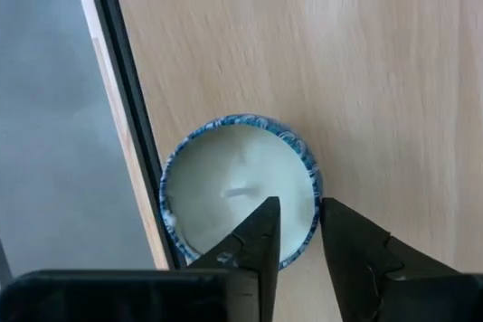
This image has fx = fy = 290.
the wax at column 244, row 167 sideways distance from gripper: Left: 0.02 m.
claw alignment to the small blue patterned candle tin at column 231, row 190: Left: 0.03 m, up: 0.01 m.
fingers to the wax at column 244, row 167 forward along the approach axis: 0.01 m.
